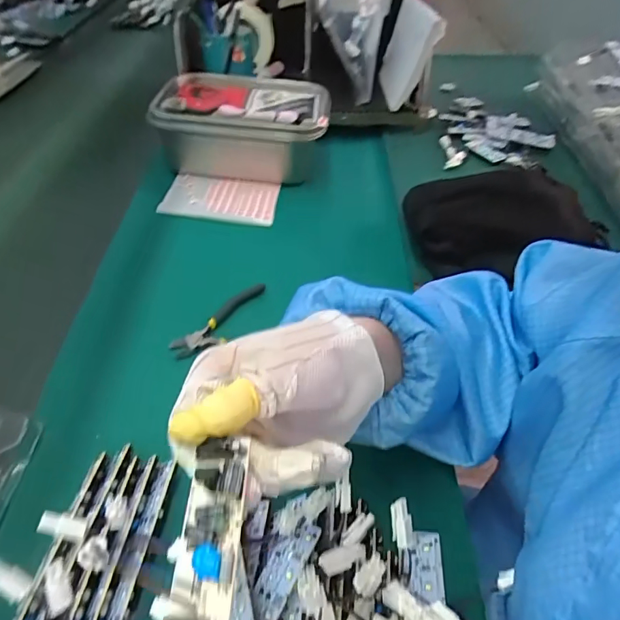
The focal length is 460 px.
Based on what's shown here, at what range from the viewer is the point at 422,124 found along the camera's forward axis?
2.681ft

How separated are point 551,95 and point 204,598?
95.0 centimetres

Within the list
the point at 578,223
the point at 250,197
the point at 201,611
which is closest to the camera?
the point at 201,611

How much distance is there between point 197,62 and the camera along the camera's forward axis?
77.3cm

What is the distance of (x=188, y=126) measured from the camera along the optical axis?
61.5 centimetres

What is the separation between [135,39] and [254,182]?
71.5 cm

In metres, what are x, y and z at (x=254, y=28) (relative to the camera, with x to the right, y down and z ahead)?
(-0.099, -0.492, 0.842)

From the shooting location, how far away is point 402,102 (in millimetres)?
787

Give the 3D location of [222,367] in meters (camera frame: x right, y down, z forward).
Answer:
(-0.043, 0.029, 0.225)

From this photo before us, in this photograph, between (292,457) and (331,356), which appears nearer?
(292,457)

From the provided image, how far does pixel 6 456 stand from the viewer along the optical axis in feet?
1.09

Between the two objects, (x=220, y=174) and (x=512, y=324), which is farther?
(x=220, y=174)

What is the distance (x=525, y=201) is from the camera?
0.52 metres

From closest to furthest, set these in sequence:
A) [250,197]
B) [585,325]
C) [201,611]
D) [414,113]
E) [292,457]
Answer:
[201,611], [292,457], [585,325], [250,197], [414,113]

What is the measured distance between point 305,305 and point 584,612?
21.4cm

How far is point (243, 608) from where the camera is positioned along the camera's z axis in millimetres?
249

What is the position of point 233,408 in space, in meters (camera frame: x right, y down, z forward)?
(-0.033, 0.042, 0.194)

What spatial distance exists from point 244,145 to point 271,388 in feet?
1.66

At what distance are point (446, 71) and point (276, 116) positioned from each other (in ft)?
1.66

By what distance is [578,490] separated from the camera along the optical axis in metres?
0.24

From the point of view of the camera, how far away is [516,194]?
1.712ft

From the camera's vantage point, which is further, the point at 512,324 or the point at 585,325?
the point at 512,324

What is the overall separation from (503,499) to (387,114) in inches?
24.28
